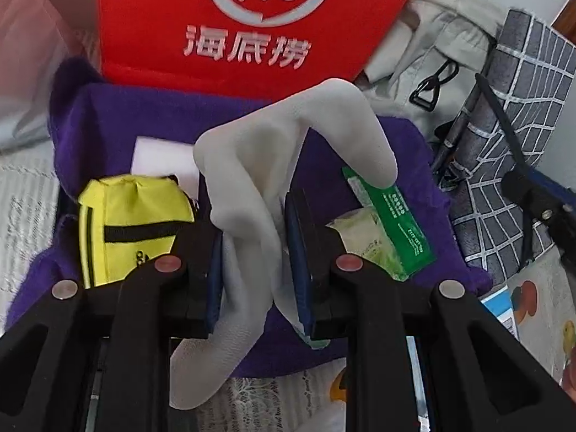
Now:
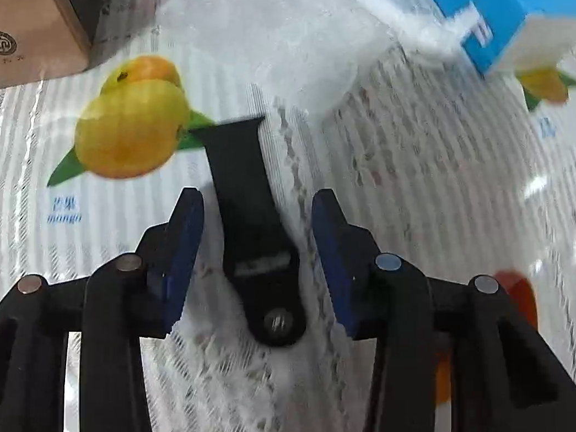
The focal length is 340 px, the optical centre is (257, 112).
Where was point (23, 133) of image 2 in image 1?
out of view
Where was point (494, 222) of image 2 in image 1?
out of view
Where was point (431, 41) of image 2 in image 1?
out of view
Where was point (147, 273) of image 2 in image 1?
on the gripper
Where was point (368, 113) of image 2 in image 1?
out of view
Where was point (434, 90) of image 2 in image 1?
out of view
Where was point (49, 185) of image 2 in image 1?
out of view
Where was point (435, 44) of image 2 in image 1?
out of view
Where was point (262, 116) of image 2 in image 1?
out of view
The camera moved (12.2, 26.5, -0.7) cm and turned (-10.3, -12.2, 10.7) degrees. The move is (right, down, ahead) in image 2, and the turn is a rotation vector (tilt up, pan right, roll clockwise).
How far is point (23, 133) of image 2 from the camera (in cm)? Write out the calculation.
Same point in image 1: out of view, so can't triangulate
Estimated depth: about 13.8 cm
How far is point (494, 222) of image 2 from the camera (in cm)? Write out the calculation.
Same point in image 1: out of view, so can't triangulate
Estimated depth: about 11.9 cm
